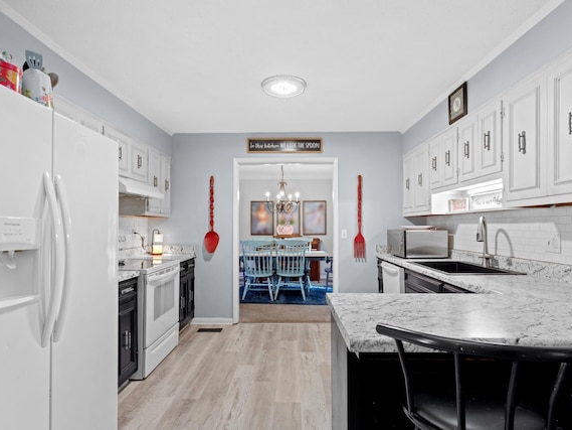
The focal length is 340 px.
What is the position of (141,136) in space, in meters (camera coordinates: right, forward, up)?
(-1.49, 3.52, 0.81)

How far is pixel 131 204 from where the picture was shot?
11.1ft

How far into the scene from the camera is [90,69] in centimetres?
257

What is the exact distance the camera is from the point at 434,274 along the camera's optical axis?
8.01 feet

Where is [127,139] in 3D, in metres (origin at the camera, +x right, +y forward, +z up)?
(-1.48, 3.19, 0.70)

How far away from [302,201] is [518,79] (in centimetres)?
617

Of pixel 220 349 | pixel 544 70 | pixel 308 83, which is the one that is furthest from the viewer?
pixel 220 349

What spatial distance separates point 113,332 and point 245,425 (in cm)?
100

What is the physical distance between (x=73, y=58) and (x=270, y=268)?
152 inches

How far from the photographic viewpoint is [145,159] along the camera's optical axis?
3.58m

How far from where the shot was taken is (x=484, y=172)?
244 centimetres

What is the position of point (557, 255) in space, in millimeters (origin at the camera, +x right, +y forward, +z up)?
(1697, 2152, -251)

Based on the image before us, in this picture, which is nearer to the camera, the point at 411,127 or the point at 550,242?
the point at 550,242

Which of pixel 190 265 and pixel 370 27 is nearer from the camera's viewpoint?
pixel 370 27

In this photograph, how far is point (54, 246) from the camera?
49.0 inches

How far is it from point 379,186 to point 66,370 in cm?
368

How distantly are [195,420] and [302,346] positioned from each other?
148 cm

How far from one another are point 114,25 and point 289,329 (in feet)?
10.8

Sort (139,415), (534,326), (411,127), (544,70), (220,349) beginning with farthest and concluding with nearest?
(411,127) → (220,349) → (139,415) → (544,70) → (534,326)

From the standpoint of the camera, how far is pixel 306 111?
138 inches

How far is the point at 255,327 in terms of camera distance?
4057 millimetres

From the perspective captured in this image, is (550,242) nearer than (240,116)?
Yes

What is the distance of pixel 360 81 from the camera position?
2.78m
